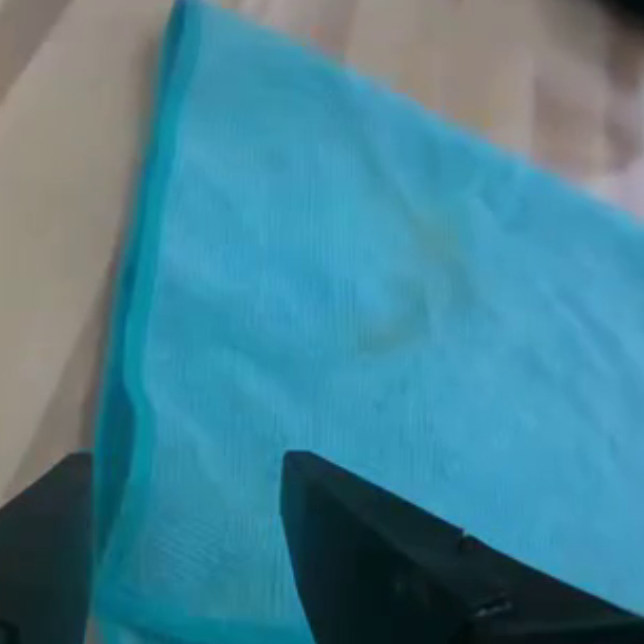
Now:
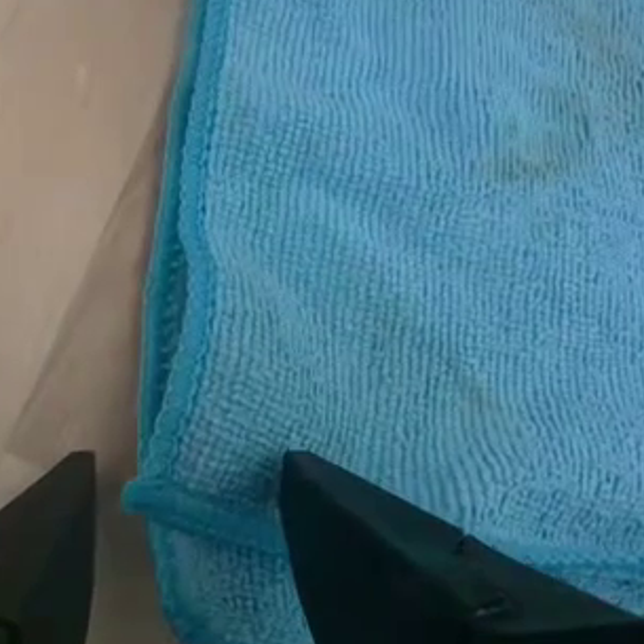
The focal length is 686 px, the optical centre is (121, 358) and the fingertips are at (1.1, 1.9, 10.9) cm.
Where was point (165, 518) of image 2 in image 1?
[114, 616]
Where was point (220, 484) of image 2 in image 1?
[157, 588]
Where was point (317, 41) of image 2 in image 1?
[230, 236]
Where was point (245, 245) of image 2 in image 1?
[174, 395]
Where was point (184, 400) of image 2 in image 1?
[132, 518]
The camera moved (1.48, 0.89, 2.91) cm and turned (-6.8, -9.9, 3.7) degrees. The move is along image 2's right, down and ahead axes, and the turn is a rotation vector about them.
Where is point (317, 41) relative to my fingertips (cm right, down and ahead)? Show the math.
In image 1: (230, 236)
Lens distortion: small
Without the rotation = (230, 236) rotated by (6.8, 9.9, -3.7) degrees = (350, 131)
Parallax in y = 131 - 41 = 90 px
Pixels from centre = 131 - 358 = -227 px
Depth = (focal length * move down - pixels from centre * move ahead) / parallax = (686 * 0.89 - (-227) * 2.91) / 90 = (610.54 - (-660.57)) / 90 = 1271.11 / 90 = 14.1 cm
Right of the camera = (x - centre x) * depth / focal length = (317 - 121) * 14.1 / 686 = 4.0 cm
Down from the camera = (y - centre y) * depth / focal length = (41 - 358) * 14.1 / 686 = -6.5 cm
From the fingertips = (right, down, depth) - fingertips = (4.0, -6.5, 14.1) - (1.1, 1.9, 10.9) = (2.9, -8.4, 3.2) cm
Between the fingers? no
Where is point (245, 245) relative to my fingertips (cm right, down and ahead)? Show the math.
In image 1: (174, 395)
Lens distortion: small
Without the rotation = (174, 395) rotated by (6.8, 9.9, -3.7) degrees = (296, 306)
Parallax in y = 306 - 245 = 61 px
Pixels from centre = 306 - 358 = -52 px
Depth = (focal length * move down - pixels from centre * move ahead) / parallax = (686 * 0.89 - (-52) * 2.91) / 61 = (610.54 - (-151.32)) / 61 = 761.86 / 61 = 12.5 cm
Right of the camera = (x - centre x) * depth / focal length = (245 - 121) * 12.5 / 686 = 2.3 cm
Down from the camera = (y - centre y) * depth / focal length = (245 - 358) * 12.5 / 686 = -2.1 cm
From the fingertips = (right, down, depth) - fingertips = (2.3, -2.1, 12.5) - (1.1, 1.9, 10.9) = (1.2, -4.0, 1.6) cm
Between the fingers? no
